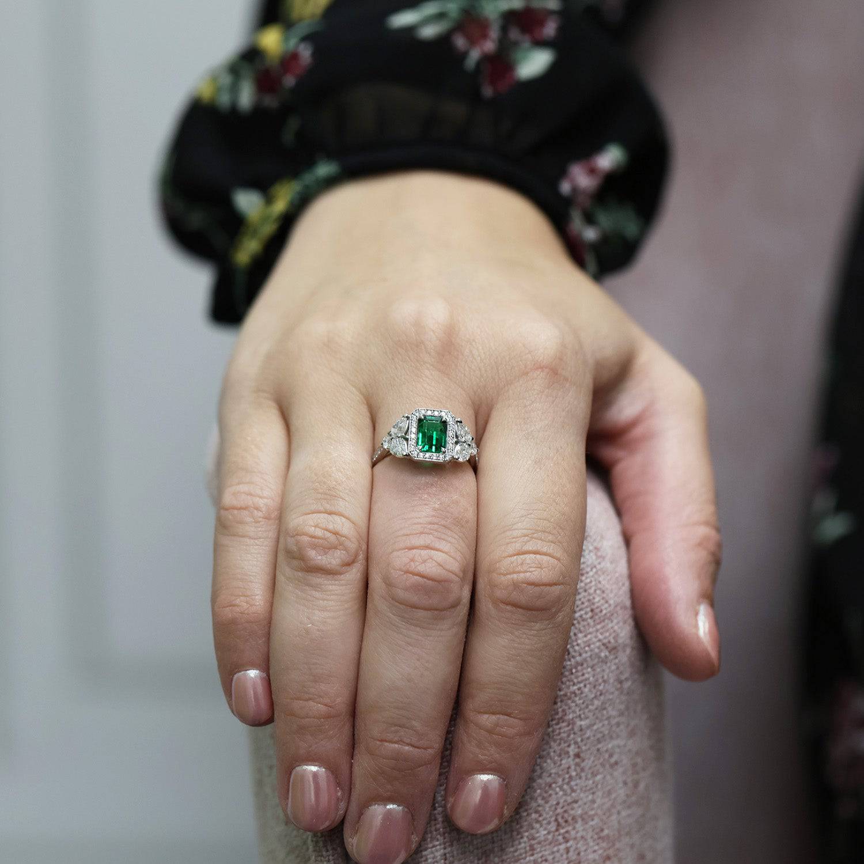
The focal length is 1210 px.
Which one is closer up, the surface at <315, 136> or the ring at <428, 439>?
the ring at <428, 439>

What's the distance from my viewpoint to the surface at <404, 284>? I need it in mm.
253 millimetres

distance from the surface at <404, 284> to the ring at <428, 439>? I need it in mm.
42 millimetres

Find the distance between the surface at <435, 401> and the camera. I need it in mm.
236 millimetres

Please report the distance between the lens and the surface at <370, 83>. I need it in mm.
295 millimetres

